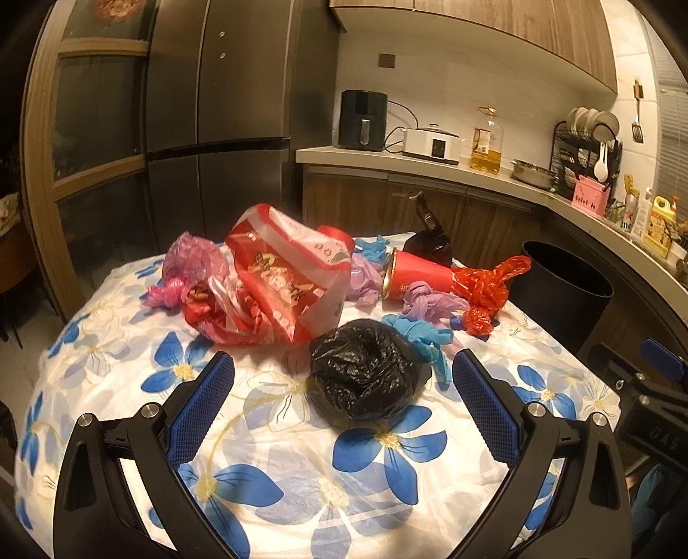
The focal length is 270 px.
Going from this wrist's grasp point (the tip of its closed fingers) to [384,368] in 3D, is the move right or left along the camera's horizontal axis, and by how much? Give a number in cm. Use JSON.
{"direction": "right", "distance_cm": 3.0}

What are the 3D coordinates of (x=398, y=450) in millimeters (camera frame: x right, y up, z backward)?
(46, -139, -182)

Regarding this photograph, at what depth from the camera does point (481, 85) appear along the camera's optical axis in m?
1.014

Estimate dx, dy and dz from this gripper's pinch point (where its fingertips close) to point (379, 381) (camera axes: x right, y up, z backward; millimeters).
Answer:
(27, -36, -46)

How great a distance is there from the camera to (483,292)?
323mm

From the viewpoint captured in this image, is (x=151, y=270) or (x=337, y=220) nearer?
(x=151, y=270)

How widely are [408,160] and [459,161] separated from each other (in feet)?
1.933

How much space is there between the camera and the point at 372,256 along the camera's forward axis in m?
0.445

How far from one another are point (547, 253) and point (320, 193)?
790 mm

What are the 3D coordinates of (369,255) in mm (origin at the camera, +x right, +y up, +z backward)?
(47, 44, -455)

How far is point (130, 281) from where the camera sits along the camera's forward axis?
354 millimetres

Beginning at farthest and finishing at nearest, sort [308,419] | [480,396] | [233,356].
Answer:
1. [233,356]
2. [308,419]
3. [480,396]

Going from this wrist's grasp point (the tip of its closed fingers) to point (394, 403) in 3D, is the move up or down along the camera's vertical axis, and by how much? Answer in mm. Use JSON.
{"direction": "down", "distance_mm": 52}

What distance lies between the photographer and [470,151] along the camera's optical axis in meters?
1.220

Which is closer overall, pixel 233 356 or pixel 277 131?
pixel 233 356

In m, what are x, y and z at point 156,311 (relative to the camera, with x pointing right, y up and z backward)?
(-0.243, -0.039, -0.284)

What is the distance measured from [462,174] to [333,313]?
2.725 ft

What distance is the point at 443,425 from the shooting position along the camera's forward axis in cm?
20.6

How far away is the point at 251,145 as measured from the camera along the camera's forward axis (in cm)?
78.2

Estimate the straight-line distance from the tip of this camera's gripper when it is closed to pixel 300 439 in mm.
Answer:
108

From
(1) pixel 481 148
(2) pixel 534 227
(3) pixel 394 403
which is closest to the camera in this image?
(3) pixel 394 403

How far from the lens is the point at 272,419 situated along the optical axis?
19.3 cm

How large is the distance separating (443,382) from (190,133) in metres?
1.093

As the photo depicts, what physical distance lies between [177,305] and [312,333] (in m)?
0.208

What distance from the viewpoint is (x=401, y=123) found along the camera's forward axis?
48.09 inches

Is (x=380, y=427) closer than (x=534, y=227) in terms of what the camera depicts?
Yes

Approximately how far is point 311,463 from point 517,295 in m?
0.445
